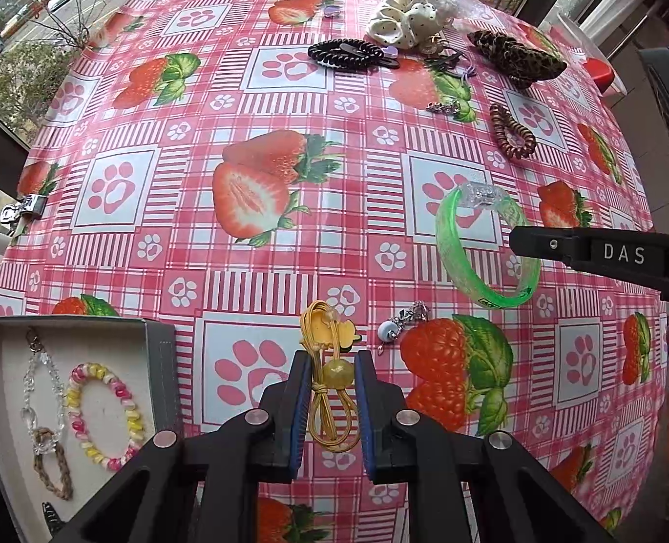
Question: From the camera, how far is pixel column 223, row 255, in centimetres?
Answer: That's 17.8 cm.

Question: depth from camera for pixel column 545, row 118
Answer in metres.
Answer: Pixel column 545, row 118 sits about 0.246 m away.

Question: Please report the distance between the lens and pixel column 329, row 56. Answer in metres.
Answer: It's about 0.214 m away.

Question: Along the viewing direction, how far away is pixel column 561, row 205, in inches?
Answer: Looks like 8.6 in.

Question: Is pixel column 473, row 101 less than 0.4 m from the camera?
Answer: yes

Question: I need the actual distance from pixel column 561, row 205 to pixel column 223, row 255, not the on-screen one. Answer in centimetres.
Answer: I'd say 28.8 cm.

